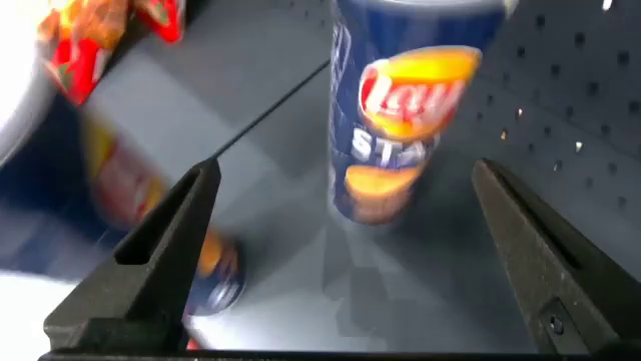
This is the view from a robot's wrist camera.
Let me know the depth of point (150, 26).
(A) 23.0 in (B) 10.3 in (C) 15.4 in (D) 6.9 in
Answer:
(C) 15.4 in
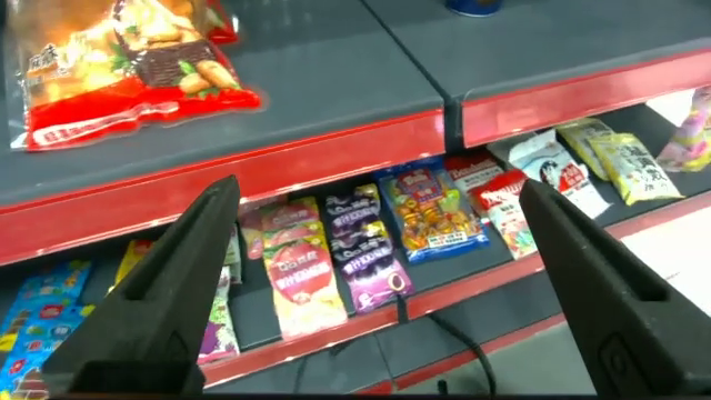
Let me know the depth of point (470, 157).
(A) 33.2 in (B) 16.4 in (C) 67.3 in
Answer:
(A) 33.2 in
